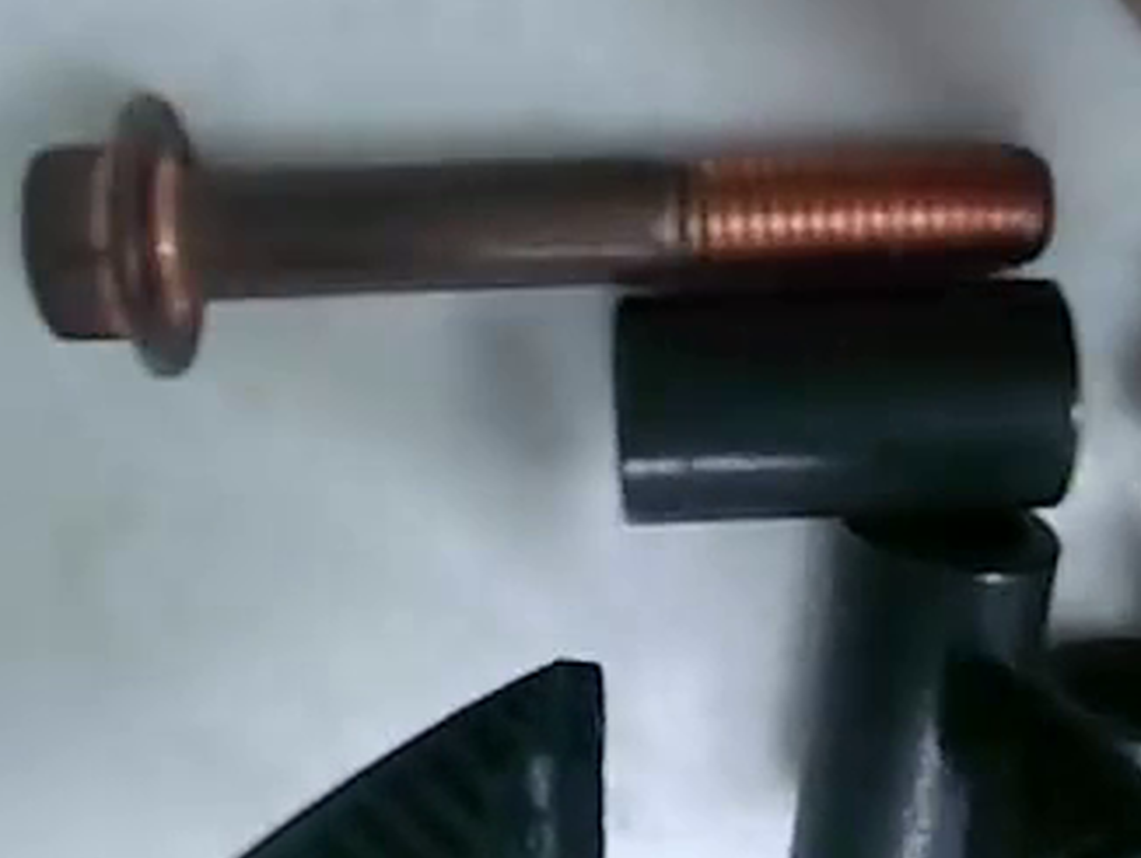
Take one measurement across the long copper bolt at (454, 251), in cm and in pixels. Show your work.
True span ≈ 6.6 cm
Endpoints: (23, 229), (970, 279)
Span in the image = √((970 - 23)² + (279 - 229)²) = 948 px
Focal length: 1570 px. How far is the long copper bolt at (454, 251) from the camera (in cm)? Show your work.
Distance = focal length × true span / span in the image = 1570 × 6.6 / 948 = 10.9 cm
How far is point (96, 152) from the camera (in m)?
0.11
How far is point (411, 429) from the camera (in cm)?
12.5
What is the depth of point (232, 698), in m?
0.14
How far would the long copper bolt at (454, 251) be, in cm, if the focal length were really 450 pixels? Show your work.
Distance = focal length × true span / span in the image = 450 × 6.6 / 948 = 3.1 cm
